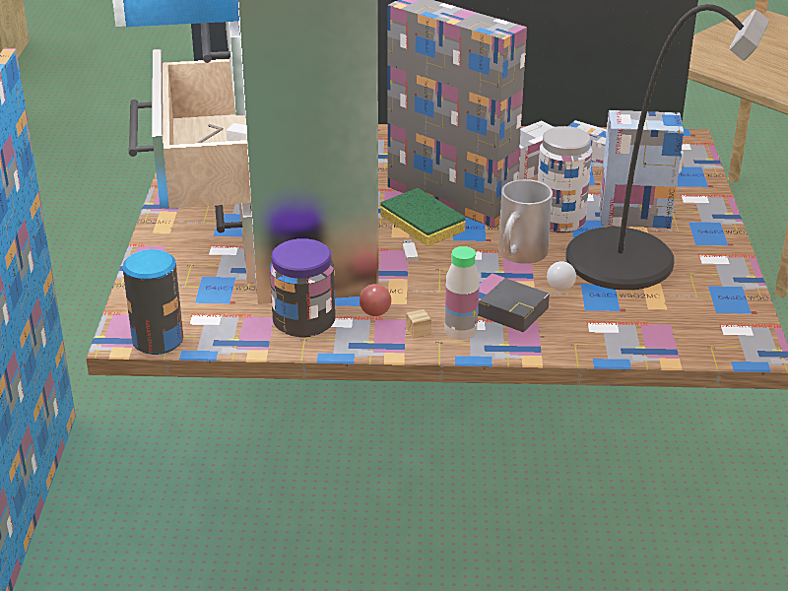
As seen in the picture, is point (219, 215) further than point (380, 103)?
No

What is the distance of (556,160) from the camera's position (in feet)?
6.248

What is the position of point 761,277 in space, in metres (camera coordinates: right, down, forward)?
(0.513, -0.025, 1.874)

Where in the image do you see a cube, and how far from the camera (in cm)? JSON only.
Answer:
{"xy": [419, 323], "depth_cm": 173.8}

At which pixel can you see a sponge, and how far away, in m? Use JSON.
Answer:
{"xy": [423, 217], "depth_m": 1.961}

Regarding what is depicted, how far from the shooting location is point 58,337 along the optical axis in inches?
99.24

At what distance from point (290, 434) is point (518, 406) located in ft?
1.510

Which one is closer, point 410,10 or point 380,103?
point 410,10

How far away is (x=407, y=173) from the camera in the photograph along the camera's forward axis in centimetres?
204.6

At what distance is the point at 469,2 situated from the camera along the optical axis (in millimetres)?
2436

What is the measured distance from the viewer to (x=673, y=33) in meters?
1.696

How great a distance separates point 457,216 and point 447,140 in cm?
11.2

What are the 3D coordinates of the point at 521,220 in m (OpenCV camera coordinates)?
(0.177, -0.104, 1.864)

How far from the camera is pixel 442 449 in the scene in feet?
8.454

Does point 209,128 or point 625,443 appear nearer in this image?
point 209,128

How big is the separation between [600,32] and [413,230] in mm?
728

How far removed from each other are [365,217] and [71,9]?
299.7 cm

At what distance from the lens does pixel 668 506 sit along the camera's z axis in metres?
2.445

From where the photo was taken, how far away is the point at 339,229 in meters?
1.769
